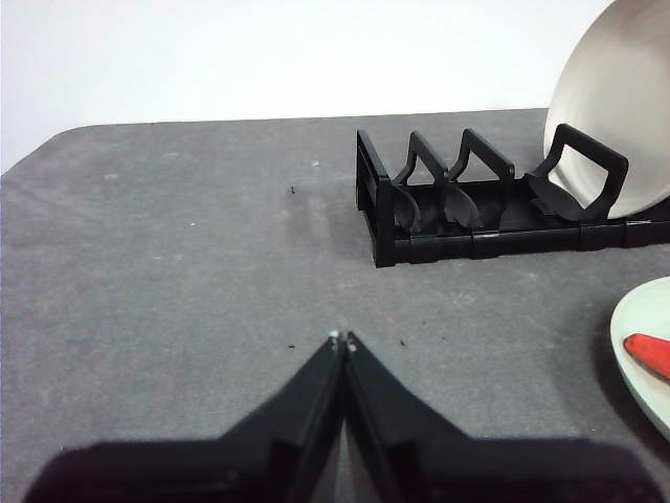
How far off is the spot at pixel column 463, row 52 from whoever took this picture, in centimeters? Number only.
73.8
From the spot at pixel column 534, row 162, how far is the spot at pixel column 446, row 310, in centimeters? Number only.
33.4
Where along the depth axis is the spot at pixel column 433, row 67, counting from the camera, in centimeters? Number only.
74.5
Give me the range from the camera to the spot at pixel column 156, row 163. (in centimeters) Number only.
59.4
Give me the depth of the spot at pixel column 534, row 162. (in centimeters) Number only.
59.0
